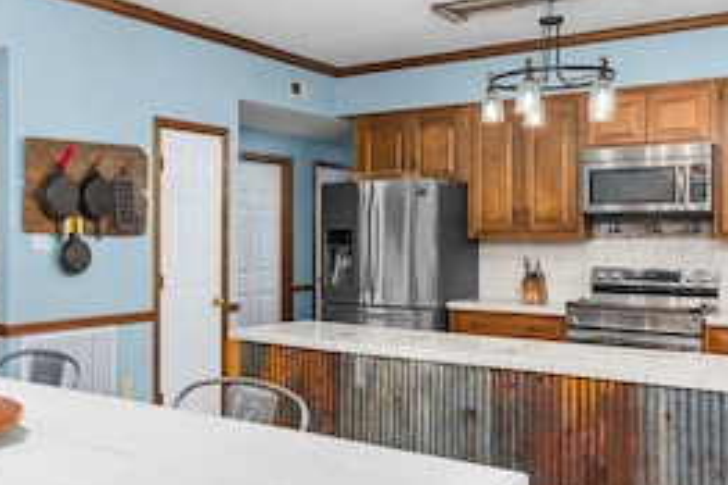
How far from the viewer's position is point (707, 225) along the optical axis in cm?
538

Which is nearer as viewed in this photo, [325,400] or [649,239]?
[325,400]

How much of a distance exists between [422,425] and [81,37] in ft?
8.50

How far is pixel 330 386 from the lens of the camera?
3.50 metres

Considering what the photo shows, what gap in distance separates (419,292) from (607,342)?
1133 millimetres

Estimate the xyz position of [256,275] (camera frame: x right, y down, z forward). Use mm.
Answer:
(-861, 259, 6518)

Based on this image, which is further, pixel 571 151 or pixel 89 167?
pixel 571 151

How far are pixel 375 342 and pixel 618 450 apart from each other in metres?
1.00

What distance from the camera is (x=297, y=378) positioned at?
11.8ft

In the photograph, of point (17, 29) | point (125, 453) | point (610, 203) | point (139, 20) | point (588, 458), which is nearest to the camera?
point (125, 453)

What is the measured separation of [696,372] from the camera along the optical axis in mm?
2970

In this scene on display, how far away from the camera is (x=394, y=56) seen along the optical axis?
5922 millimetres

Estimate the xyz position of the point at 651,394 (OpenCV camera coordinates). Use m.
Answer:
(0.89, 0.49, 2.94)

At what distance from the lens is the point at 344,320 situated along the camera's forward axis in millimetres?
5885

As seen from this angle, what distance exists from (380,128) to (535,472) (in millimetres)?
3499

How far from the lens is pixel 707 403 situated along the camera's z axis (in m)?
2.86

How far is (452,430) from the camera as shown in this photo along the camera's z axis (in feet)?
10.7

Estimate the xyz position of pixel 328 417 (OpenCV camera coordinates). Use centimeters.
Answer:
(-17, 72, 351)

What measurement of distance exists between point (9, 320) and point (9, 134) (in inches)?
35.4

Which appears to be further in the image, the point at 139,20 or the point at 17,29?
the point at 139,20

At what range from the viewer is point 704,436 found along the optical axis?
2.86 meters

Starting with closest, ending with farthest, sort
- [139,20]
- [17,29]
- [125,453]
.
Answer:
[125,453] → [17,29] → [139,20]

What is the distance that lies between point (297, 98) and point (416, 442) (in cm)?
320
